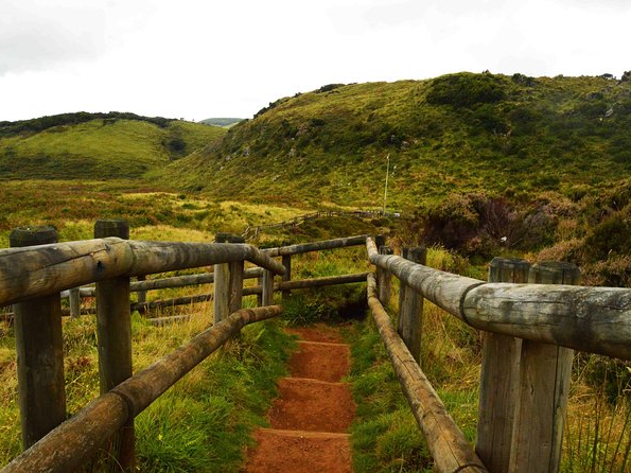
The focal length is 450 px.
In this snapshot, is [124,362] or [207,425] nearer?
[124,362]

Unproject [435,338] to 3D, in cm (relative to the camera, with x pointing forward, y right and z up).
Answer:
(475, 128, -110)

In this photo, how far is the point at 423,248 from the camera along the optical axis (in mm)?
4429

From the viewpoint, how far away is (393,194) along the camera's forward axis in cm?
4136

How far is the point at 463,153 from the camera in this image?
148 ft

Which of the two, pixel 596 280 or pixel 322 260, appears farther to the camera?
pixel 322 260

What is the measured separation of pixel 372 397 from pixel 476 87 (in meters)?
56.8

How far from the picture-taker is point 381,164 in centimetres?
4899

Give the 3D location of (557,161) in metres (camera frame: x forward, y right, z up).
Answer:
(38.85, 21.37, 6.61)

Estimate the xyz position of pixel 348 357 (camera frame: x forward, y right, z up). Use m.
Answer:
(5.77, 0.43, -1.57)

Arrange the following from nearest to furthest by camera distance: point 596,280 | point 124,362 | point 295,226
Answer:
point 124,362
point 596,280
point 295,226

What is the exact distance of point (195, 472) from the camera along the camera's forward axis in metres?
2.66

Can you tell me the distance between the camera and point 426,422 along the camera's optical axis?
2.27m

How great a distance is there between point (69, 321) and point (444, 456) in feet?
16.2

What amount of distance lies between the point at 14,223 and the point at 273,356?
75.1 ft

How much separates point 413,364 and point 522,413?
1.63 m

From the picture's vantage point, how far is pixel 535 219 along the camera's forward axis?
11428mm

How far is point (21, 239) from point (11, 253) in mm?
420

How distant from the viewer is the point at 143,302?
7.15m

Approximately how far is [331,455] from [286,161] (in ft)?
187

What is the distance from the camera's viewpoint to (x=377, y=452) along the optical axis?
310 cm

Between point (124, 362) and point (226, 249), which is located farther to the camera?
point (226, 249)

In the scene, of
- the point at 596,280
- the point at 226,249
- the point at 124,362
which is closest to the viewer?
the point at 124,362
